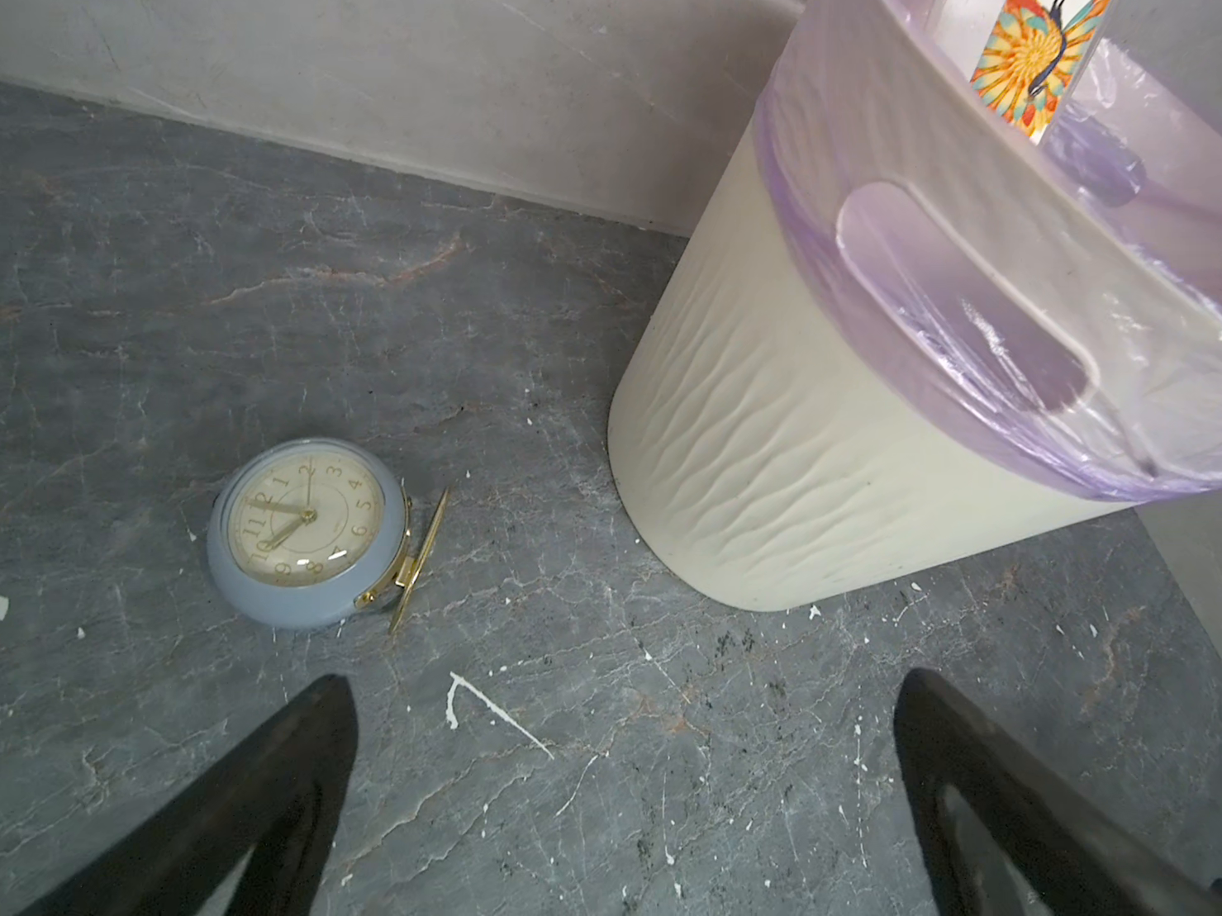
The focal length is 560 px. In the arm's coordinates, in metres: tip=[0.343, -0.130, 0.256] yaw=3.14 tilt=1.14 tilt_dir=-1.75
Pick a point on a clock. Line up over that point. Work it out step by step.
Clock: pixel (306, 538)
Going straight down, the gripper lands at: (450, 798)
Error right in the picture ≈ -0.090 m
Error up in the picture ≈ 0.095 m
Picture right, in the arm's axes = (cos(yaw), sin(yaw)) = (cos(3.14), sin(3.14)) = (-1.000, 0.002)
Picture up, in the arm's axes = (-sin(yaw), cos(yaw)) = (-0.002, -1.000)
Move = error right × picture right + error up × picture up = -0.090 × (-1.000, 0.002) + 0.095 × (-0.002, -1.000) = (0.090, -0.095) m
Target = tip + move = (0.343, -0.130) + (0.090, -0.095) = (0.433, -0.225) m
Distance to move = √(0.090² + (-0.095)²) = 0.131 m
Lined up already (within 0.02 m)? 0.131 ≥ 0.02, so no
